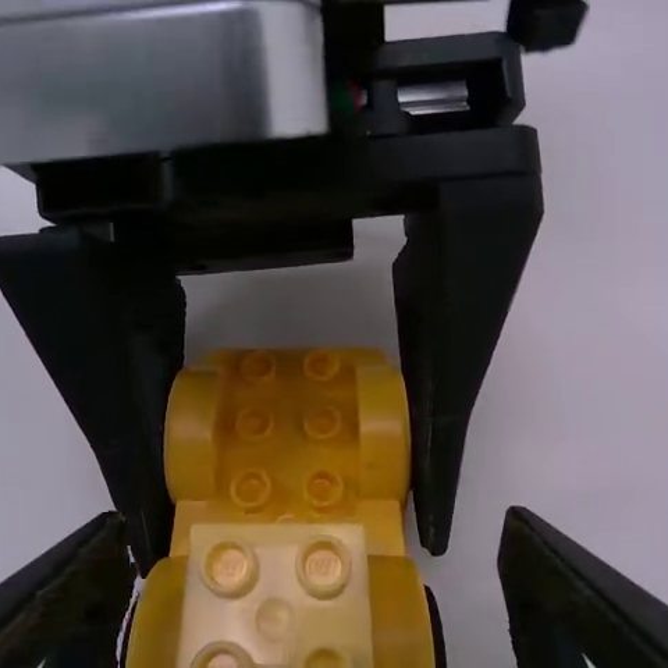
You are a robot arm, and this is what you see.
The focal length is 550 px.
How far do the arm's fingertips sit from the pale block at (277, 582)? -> 1.1 cm
